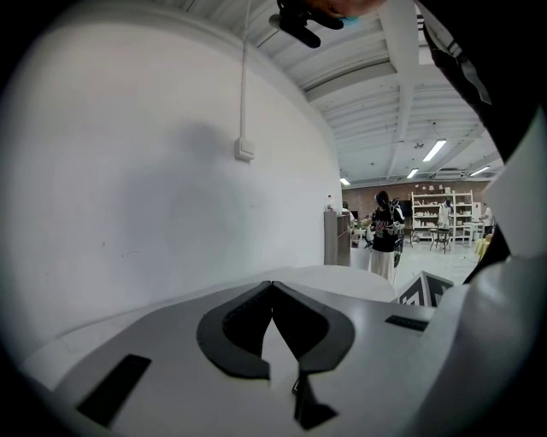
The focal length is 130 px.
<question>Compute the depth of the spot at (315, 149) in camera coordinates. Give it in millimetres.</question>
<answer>1260 millimetres</answer>
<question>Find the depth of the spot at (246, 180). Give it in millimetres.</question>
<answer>595 millimetres</answer>
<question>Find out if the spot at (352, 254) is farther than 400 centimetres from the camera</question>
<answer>No</answer>
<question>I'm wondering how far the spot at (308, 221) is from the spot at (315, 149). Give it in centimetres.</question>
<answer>81.3 centimetres</answer>
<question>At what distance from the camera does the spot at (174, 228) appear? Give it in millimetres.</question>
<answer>369 millimetres</answer>
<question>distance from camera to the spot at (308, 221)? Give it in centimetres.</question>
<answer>104.2 centimetres</answer>
